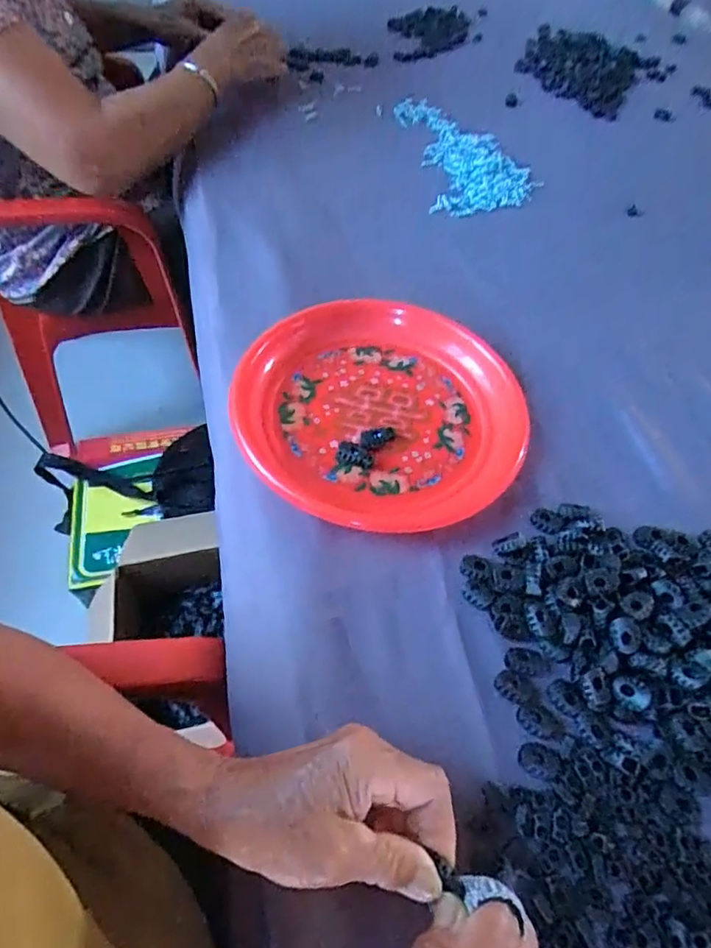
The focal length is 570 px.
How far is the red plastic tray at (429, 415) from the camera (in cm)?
44.0
